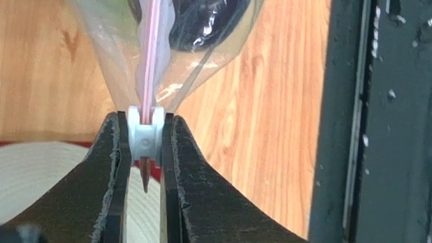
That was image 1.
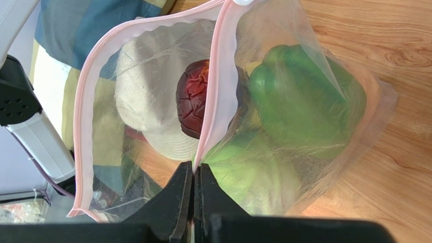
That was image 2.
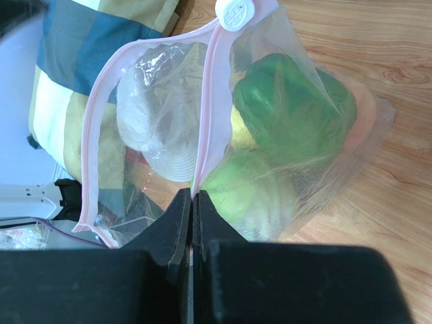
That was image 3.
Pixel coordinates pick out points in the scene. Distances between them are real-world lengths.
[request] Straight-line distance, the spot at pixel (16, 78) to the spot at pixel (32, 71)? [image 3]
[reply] 4.1 cm
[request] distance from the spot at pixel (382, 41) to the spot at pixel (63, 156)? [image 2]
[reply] 53.2 cm
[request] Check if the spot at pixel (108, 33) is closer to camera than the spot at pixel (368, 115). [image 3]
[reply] No
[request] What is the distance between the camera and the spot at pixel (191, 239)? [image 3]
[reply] 9.6 cm
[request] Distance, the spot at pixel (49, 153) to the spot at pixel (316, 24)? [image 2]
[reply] 48.0 cm
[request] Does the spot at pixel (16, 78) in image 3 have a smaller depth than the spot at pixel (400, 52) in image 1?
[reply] No
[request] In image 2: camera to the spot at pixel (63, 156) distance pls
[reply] 52.0 cm
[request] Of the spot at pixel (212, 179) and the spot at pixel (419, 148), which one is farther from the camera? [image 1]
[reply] The spot at pixel (419, 148)
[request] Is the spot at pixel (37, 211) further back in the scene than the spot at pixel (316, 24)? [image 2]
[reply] Yes
